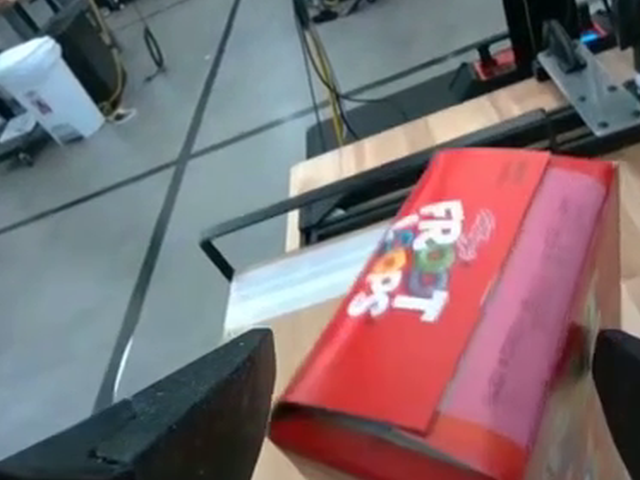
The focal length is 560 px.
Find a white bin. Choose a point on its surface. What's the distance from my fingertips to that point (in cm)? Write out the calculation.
Where the fingertips would meet: pixel (437, 352), depth ≈ 11.0 cm
White bin: pixel (28, 69), depth ≈ 322.2 cm
Ahead = object depth - fingertip depth = 322.2 - 11.0 = 311.2 cm
Right of the fingertips ≈ -210.4 cm
Down from the fingertips ≈ -111.0 cm
Total distance = √(ahead² + right² + down²) = √(311.2² + (-210.4)² + (-111.0)²) = 391.7 cm
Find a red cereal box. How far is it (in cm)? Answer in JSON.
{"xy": [440, 424], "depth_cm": 8.1}
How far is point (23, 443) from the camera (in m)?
1.791
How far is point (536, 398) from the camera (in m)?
0.083
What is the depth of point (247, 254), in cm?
210.7
